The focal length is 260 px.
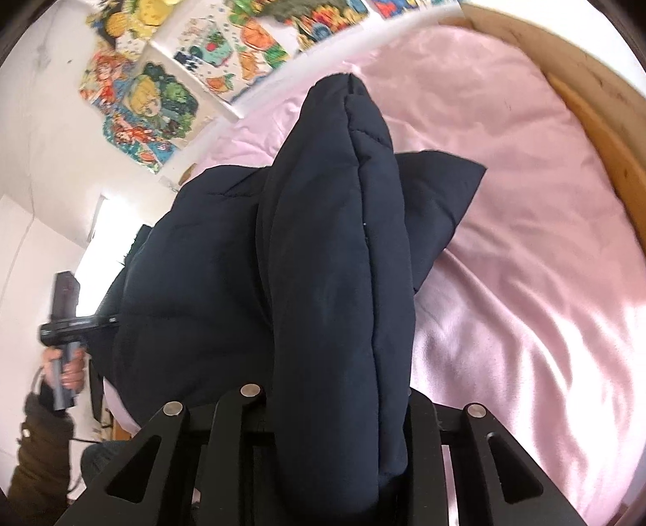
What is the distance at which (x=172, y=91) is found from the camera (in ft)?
1.930

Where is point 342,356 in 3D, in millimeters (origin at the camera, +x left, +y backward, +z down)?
(-5, -68, 26)

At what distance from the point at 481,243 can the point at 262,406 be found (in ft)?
0.683

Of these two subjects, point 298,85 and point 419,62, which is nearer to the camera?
point 419,62

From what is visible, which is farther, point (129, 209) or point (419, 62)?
point (129, 209)

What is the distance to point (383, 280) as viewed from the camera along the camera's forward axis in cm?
8.1

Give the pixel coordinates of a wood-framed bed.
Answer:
(603,130)

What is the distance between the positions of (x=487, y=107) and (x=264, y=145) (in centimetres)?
43.9

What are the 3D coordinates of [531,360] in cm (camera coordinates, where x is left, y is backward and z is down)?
(-14.0, -12.0, 6.3)

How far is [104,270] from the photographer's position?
1.579 meters

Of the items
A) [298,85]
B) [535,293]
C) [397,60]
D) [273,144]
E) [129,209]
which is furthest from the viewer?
[129,209]

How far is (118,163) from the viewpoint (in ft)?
2.823

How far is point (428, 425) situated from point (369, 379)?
0.078 ft

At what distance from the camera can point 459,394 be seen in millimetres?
136

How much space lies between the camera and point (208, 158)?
2.072 ft

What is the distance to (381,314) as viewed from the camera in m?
0.077

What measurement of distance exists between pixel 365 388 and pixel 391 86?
1.472ft

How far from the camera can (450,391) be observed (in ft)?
0.464
